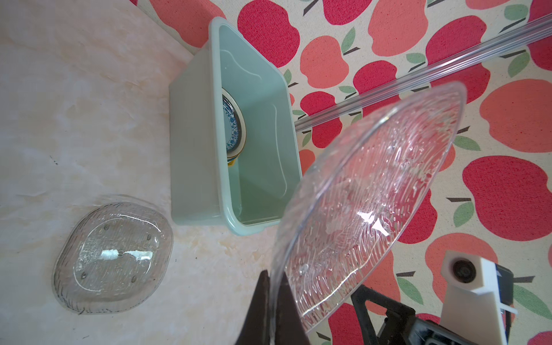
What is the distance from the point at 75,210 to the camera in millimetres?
281

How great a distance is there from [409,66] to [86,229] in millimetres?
873

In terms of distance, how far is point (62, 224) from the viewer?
26.7cm

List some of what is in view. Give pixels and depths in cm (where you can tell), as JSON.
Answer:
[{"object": "clear ribbed glass plate", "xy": [373, 194]}, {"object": "bin", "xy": [193, 149], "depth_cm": 34.6}]

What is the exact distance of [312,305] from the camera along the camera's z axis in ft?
0.496

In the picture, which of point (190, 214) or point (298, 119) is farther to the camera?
point (298, 119)

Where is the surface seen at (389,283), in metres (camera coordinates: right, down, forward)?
(0.327, 0.298, 0.534)

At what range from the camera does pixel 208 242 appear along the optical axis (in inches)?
17.60

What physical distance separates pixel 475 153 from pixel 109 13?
0.894 m

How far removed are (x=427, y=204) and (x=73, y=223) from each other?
760mm

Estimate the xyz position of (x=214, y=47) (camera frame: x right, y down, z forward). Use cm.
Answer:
(-9.4, -18.6, 31.6)

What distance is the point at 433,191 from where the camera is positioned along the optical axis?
53.2 cm

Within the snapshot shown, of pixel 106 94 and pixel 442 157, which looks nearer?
pixel 442 157

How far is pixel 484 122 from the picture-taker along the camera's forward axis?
1.680ft

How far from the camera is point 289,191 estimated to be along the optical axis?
483mm

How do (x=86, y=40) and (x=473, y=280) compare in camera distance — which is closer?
(x=473, y=280)

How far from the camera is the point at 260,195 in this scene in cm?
52.6

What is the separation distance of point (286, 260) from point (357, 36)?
63.0 cm
